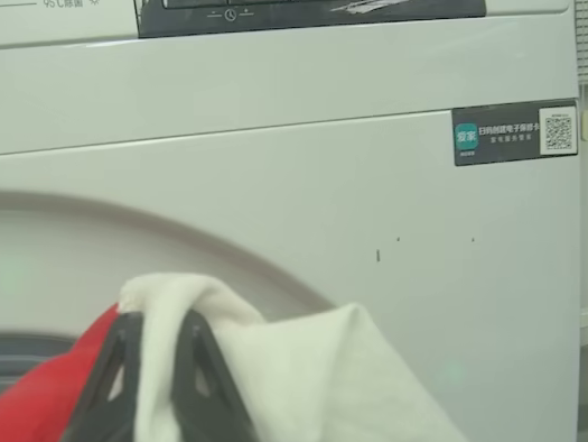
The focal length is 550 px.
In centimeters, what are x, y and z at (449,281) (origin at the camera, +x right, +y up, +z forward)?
(6.5, -2.7, 25.5)

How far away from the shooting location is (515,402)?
27.7cm

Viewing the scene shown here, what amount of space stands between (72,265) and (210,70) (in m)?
0.09

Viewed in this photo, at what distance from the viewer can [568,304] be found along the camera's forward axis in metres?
0.28

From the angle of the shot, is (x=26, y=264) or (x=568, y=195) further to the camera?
(x=568, y=195)

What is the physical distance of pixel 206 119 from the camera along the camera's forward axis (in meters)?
0.21

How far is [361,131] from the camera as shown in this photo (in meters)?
0.23

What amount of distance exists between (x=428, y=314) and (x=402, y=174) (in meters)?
0.06

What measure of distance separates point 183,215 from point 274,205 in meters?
0.04

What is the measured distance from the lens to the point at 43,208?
0.19 m

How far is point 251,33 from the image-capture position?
0.21 meters

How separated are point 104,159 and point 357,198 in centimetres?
10.4

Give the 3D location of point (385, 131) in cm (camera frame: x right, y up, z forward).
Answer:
(3.6, 3.6, 23.9)

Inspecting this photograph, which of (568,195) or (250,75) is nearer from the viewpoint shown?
(250,75)

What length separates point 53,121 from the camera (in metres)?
0.18

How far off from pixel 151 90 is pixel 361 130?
8.7 centimetres

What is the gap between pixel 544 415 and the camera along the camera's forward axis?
285 mm

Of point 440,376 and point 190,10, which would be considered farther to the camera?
point 440,376

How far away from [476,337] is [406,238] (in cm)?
5.8

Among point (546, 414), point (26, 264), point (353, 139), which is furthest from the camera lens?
point (546, 414)

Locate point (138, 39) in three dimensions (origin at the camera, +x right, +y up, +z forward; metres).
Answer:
(-0.056, 0.067, 0.196)

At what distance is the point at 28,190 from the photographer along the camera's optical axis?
0.589 ft

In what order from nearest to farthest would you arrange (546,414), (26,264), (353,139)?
(26,264) < (353,139) < (546,414)
